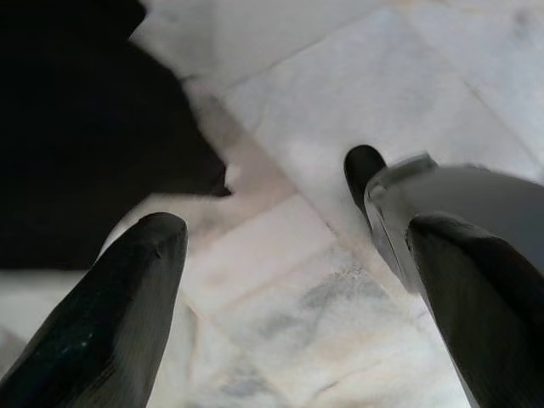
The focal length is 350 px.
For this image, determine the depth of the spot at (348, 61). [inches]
23.3 inches
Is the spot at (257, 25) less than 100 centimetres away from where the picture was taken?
Yes
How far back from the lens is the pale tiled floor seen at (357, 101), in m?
0.593 metres
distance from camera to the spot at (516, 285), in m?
0.063 metres
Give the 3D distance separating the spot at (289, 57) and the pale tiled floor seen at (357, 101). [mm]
141 millimetres
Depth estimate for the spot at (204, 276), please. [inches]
25.6 inches
